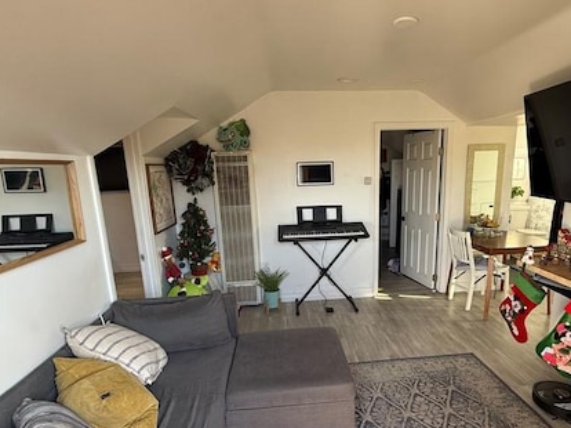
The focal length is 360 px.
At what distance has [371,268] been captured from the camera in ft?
14.0

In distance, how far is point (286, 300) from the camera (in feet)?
14.1

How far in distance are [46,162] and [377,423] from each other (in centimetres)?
245

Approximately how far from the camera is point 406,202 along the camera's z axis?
492 centimetres

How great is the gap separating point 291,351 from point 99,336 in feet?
3.53

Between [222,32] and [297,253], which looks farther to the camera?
[297,253]

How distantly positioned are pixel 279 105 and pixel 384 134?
113 inches

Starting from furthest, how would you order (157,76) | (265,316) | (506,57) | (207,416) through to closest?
(265,316)
(506,57)
(157,76)
(207,416)

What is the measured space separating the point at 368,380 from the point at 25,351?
2.09 m

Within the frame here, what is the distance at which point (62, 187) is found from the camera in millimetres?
2324

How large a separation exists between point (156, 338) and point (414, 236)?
3558 millimetres

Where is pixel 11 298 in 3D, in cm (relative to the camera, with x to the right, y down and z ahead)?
(-122, 39, 169)

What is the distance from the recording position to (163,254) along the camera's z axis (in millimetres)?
3493

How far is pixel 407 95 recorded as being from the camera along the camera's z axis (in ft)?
13.2

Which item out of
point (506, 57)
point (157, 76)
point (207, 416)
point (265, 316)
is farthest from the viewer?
point (265, 316)

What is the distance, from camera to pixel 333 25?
2109mm

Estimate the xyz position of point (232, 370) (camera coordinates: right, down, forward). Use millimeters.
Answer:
(-299, 920, 2048)

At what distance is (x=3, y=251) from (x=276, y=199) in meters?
2.73

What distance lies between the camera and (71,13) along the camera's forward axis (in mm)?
1180

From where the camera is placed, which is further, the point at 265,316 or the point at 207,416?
the point at 265,316

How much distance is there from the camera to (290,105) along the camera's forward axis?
4037mm

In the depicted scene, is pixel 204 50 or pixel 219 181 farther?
pixel 219 181

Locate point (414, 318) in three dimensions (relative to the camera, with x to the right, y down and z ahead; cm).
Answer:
(136, 110, 358)
